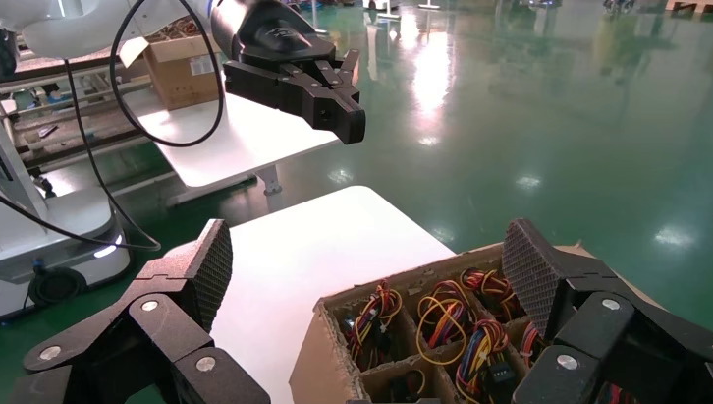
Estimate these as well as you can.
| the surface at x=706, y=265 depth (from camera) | 1729mm |
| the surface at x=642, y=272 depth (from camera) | 1719mm |
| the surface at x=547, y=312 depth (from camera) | 118mm |
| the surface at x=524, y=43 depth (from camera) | 4372mm |
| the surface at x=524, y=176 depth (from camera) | 2341mm |
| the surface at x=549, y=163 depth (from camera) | 2444mm |
